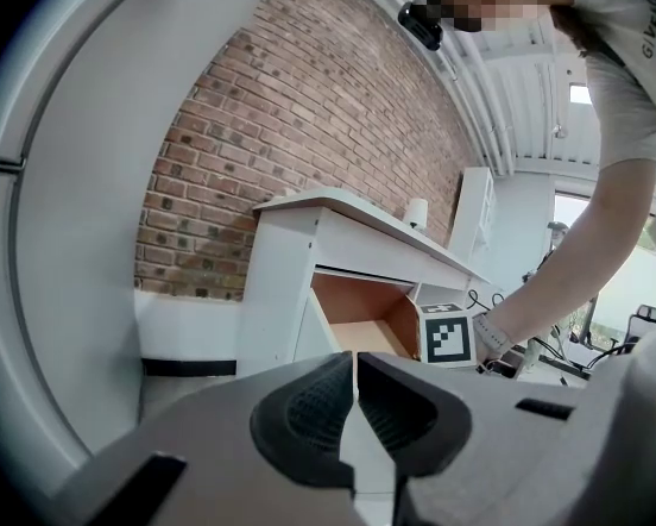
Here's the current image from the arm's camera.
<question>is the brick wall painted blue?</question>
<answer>no, the bricks are a reddish brown.</answer>
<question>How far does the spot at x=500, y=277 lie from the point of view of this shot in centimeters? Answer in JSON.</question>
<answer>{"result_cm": 180.7}</answer>
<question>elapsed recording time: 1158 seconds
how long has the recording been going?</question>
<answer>it's been going for 1158 seconds.</answer>
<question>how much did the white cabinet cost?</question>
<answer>i can't tell what the cabinet cost from a photo.</answer>
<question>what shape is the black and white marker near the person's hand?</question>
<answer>roughly square</answer>
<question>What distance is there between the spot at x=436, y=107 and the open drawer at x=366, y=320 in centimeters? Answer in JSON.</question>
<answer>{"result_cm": 183.5}</answer>
